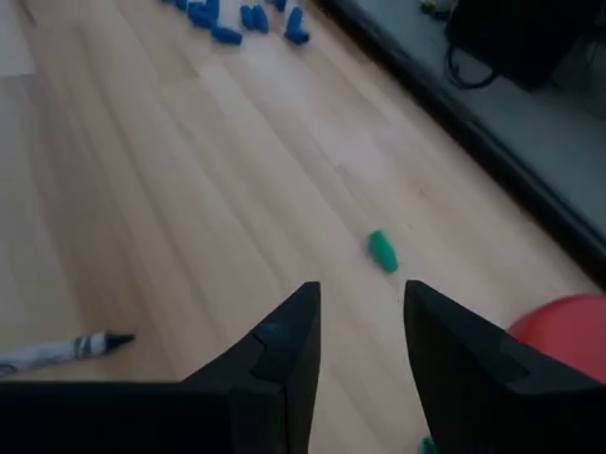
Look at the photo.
farther of pixel (299,262) and pixel (434,304) - Pixel (299,262).
farther of pixel (145,320) and pixel (187,133) - Pixel (187,133).
farther of pixel (112,97) and pixel (237,303) - Pixel (112,97).
distance from camera to pixel (600,213) - 162.5 cm.
